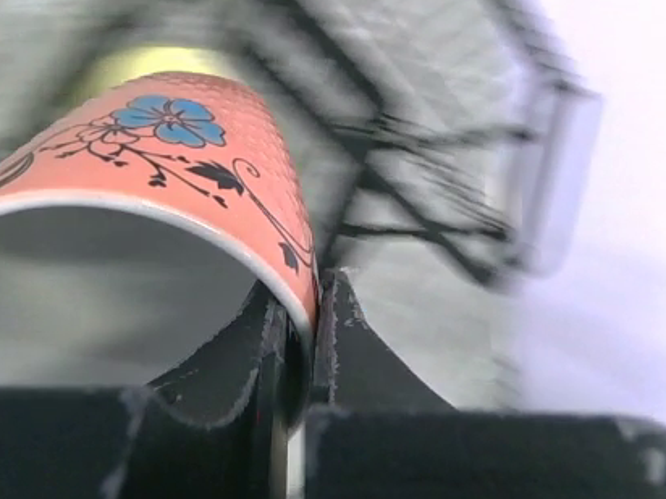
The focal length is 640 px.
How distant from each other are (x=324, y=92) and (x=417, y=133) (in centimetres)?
16.2

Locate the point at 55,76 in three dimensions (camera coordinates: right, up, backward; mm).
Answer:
(-208, 130, -467)

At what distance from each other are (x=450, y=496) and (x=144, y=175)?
9.3 centimetres

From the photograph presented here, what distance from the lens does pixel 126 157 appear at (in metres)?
0.116

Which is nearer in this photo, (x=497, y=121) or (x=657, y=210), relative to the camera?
(x=657, y=210)

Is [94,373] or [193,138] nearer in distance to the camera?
[193,138]

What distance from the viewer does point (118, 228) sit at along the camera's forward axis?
0.174 meters

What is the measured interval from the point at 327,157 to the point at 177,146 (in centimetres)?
53.3

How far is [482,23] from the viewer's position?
871 mm

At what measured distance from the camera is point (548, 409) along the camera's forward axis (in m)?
0.034

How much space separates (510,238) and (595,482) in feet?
1.467

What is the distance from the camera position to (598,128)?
861 mm

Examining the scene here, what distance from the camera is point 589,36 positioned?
0.868 meters

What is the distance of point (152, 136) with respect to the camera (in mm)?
128

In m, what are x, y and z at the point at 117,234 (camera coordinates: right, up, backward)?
(-0.059, 0.004, -0.174)

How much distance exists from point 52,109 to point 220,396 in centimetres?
45.2

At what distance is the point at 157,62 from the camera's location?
381mm

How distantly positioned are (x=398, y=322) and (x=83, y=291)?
0.599m

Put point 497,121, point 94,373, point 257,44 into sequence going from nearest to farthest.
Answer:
point 94,373
point 257,44
point 497,121

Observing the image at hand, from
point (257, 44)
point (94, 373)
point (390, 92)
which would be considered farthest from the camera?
point (390, 92)

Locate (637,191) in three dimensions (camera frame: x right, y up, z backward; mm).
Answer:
(403, 77, -825)

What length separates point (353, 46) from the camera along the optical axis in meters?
0.687

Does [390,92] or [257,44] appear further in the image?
[390,92]
